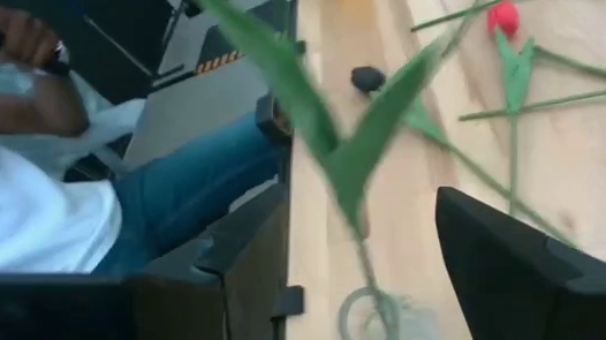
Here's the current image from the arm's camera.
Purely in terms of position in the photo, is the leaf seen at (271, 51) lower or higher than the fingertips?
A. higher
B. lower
A
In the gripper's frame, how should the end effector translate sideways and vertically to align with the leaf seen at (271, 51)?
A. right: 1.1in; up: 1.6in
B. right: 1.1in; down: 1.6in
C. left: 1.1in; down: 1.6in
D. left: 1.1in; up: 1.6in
D
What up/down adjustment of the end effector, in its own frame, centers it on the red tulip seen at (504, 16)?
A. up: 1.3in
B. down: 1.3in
A
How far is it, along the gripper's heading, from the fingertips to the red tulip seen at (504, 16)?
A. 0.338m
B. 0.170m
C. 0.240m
A
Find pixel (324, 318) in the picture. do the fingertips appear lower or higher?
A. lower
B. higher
B
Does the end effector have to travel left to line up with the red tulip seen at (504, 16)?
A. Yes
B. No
B
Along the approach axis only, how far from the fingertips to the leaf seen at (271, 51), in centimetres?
1.5cm.
